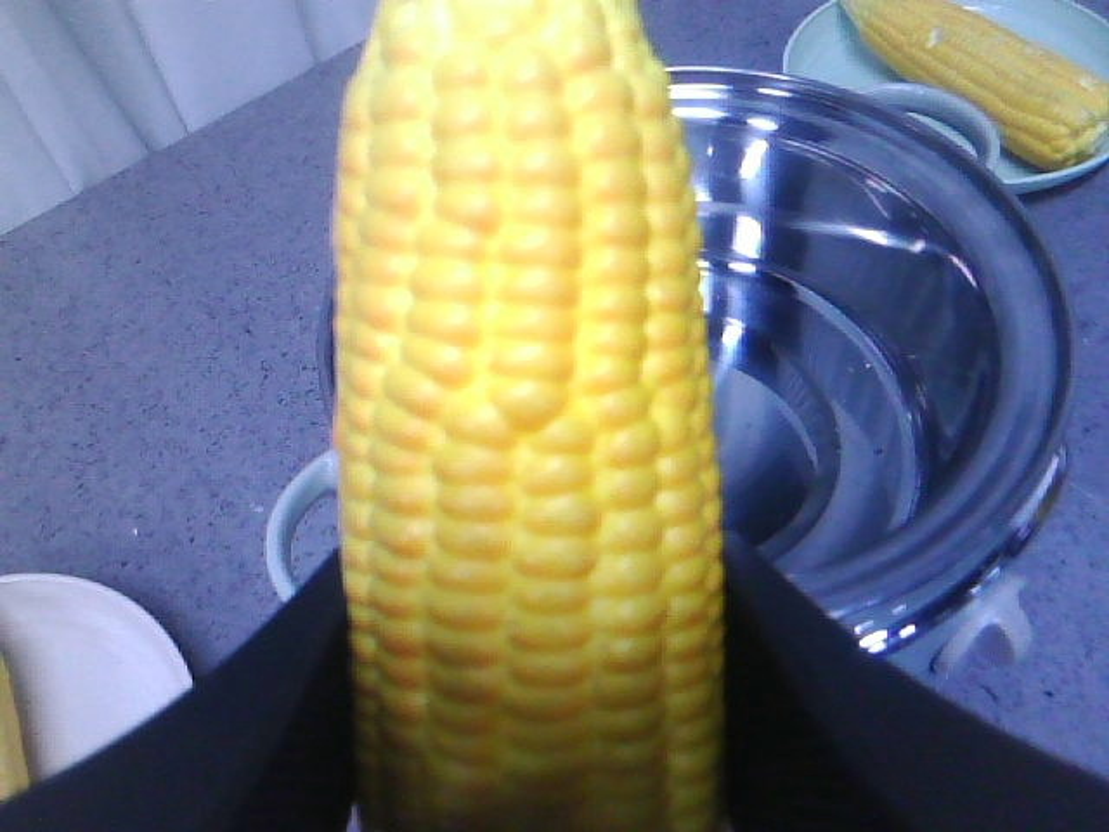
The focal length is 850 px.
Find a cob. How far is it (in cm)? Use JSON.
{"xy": [529, 477], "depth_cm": 8.7}
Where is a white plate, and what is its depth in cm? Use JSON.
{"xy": [825, 51], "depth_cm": 54.4}
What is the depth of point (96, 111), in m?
0.542
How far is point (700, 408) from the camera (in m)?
0.096
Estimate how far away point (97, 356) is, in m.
0.478
